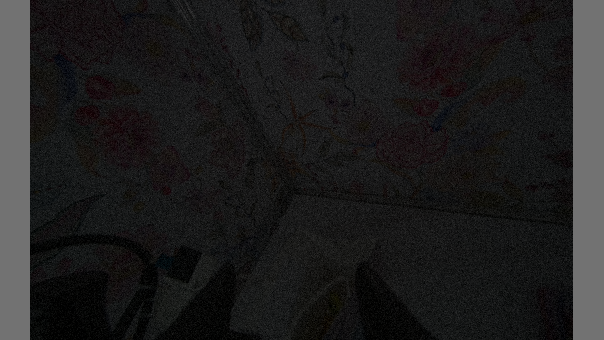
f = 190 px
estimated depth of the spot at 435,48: 346 millimetres
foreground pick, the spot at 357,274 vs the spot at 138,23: The spot at 357,274
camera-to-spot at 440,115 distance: 418 millimetres
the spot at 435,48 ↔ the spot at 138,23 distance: 624 millimetres
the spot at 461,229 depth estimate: 462 millimetres
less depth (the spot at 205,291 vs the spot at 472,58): The spot at 205,291
